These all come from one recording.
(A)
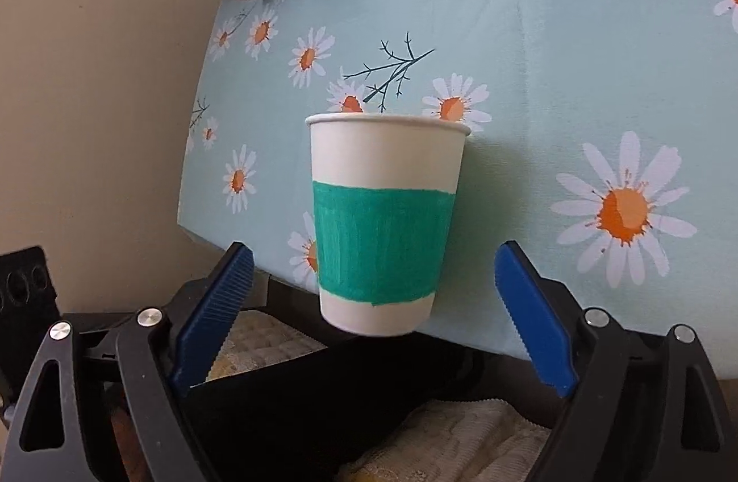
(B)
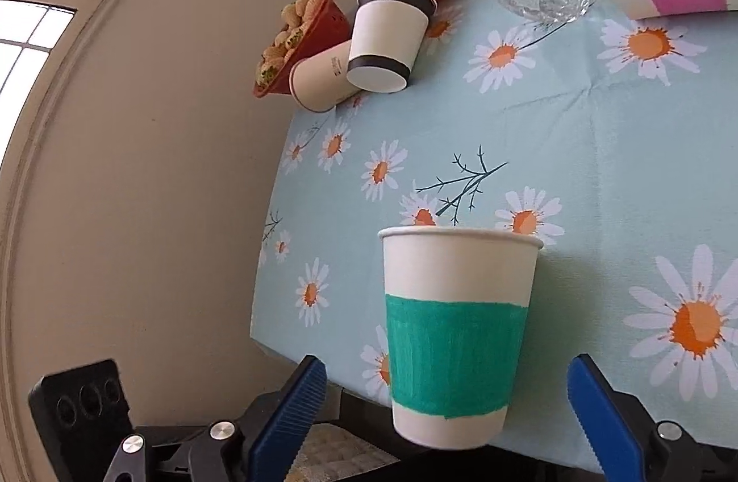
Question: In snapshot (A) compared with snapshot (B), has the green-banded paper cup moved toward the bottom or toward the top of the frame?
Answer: Toward the top.

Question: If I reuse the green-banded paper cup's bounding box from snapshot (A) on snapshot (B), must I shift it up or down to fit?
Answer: Down.

